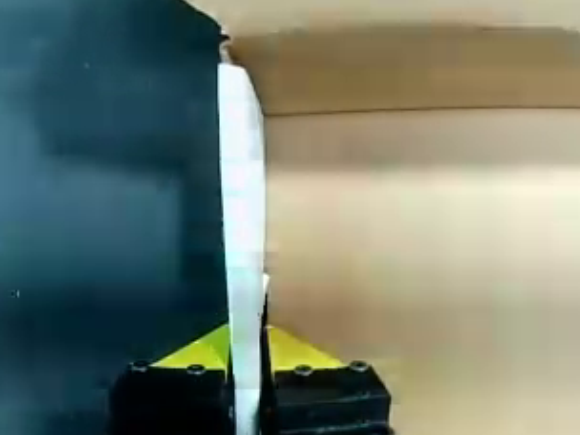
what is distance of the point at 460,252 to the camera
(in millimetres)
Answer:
117 millimetres
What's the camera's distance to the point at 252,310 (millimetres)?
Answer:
84 millimetres
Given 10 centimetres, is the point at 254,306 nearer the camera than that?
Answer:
yep
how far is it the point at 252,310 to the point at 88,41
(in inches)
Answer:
4.7 inches
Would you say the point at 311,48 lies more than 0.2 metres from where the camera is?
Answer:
nope
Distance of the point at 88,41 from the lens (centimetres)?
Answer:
12.9 centimetres
